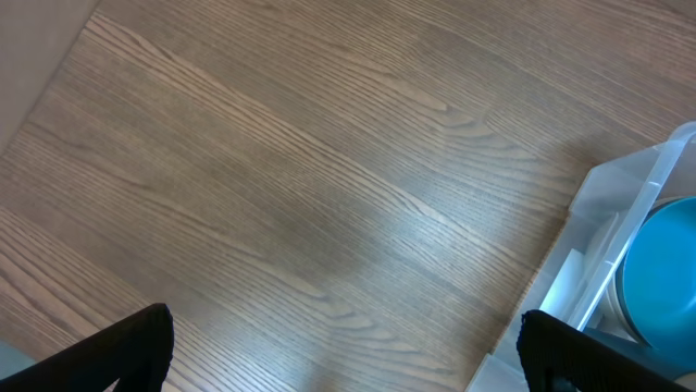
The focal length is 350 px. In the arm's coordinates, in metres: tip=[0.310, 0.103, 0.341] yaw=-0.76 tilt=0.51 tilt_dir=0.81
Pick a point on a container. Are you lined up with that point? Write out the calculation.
Container: pixel (650, 174)
Going straight down, the gripper lands at: (348, 240)
Gap right in the picture ≈ 0.271 m
Gap up in the picture ≈ 0.069 m
Picture right, in the arm's axes = (cos(yaw), sin(yaw)) = (cos(-0.76), sin(-0.76)) = (0.725, -0.689)
Picture up, in the arm's axes = (-sin(yaw), cos(yaw)) = (0.689, 0.725)
Move = gap right * picture right + gap up * picture up = 0.271 * (0.725, -0.689) + 0.069 * (0.689, 0.725) = (0.244, -0.137) m
Target = tip + move = (0.310, 0.103) + (0.244, -0.137) = (0.554, -0.034) m
Distance to move = sqrt(0.244^2 + (-0.137)^2) = 0.280 m
Lined up (within 0.02 m)? 0.280 >= 0.02, so no
